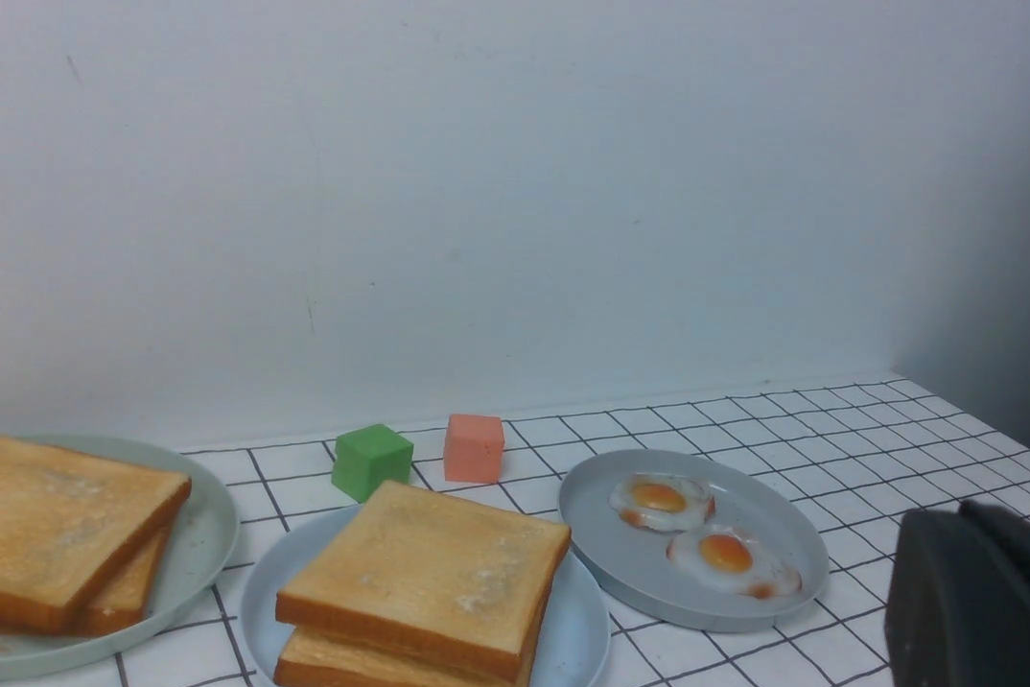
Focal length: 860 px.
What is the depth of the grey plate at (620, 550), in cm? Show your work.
Actual size: about 18.6 cm
Edge pixels: (560, 489), (820, 593)
Apparent size = sqrt((820 - 560)^2 + (593 - 489)^2) = 280 px
Depth = focal length * actual size / apparent size = 860 * 18.6 / 280 = 57.1 cm
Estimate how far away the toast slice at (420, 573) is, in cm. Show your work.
Actual size: about 11.2 cm
Edge pixels: (325, 549), (540, 604)
Apparent size = sqrt((540 - 325)^2 + (604 - 549)^2) = 222 px
Depth = focal length * actual size / apparent size = 860 * 11.2 / 222 = 43.4 cm
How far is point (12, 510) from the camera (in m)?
0.418
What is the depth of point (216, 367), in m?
0.568
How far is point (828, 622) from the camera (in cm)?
55.2
